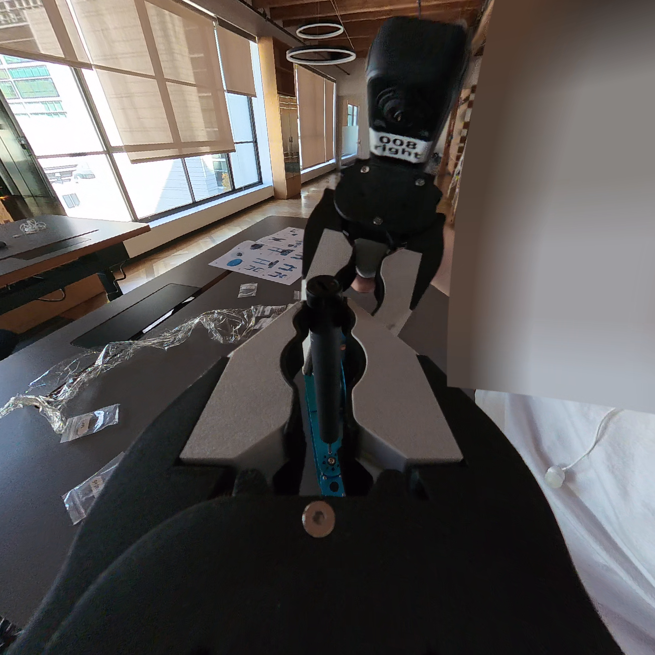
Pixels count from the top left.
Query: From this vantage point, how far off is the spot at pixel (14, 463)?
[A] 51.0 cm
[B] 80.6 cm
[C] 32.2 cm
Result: [C] 32.2 cm
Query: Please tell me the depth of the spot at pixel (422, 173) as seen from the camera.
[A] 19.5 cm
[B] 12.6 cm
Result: [A] 19.5 cm
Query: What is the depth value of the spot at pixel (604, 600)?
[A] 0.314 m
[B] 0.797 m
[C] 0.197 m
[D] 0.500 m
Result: [C] 0.197 m
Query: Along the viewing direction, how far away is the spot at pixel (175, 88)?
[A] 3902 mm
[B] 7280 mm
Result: [A] 3902 mm
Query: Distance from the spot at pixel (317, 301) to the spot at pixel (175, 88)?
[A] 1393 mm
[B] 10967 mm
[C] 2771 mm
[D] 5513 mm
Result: [D] 5513 mm
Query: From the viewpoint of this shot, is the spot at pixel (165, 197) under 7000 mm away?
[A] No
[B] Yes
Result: [B] Yes
